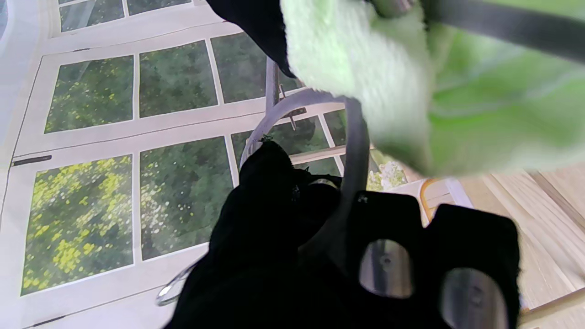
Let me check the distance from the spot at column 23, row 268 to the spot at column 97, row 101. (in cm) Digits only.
36.1

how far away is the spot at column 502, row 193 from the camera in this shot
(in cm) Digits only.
37.8

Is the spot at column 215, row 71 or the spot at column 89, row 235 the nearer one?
spot at column 89, row 235

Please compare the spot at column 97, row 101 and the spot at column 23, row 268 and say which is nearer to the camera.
spot at column 23, row 268

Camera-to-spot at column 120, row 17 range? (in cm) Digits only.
69.0

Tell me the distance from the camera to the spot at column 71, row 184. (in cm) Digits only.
48.4

